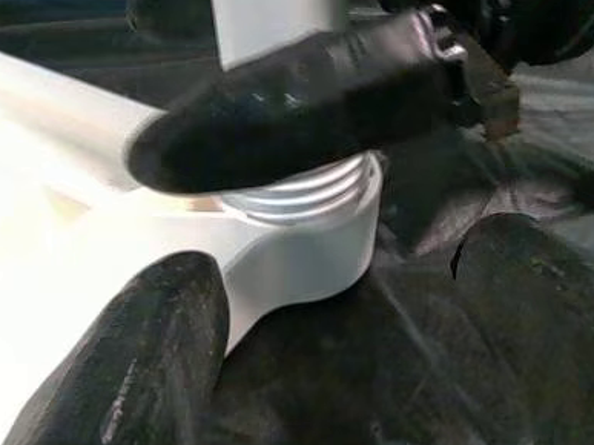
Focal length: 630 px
Tell me how far into the scene the surface at [146, 284] sits, measured from the camera. Tell me briefly.
About 8.4 centimeters.
What's the depth of the surface at [421, 272] in this frame? Tell me briefly.
Close to 21.0 centimeters.
Distance from camera to the surface at [323, 330] minus distance to the surface at [564, 350]: what is it? Answer in a sentence.
My estimate is 12.2 centimeters.
Please determine how far apart the surface at [485, 324] and the surface at [146, 284] are. Tell me briefly.
Somewhere around 5.2 centimeters.
What depth does the camera see the surface at [292, 28] at? Answer in a sentence.
It's roughly 15.7 centimeters from the lens.
What's the range from the camera to the surface at [511, 129]? Tell me briefly.
Looks like 13.0 centimeters.
How far is the surface at [485, 324] from where the picture was taken? Tell me briefly.
9.9 centimeters.
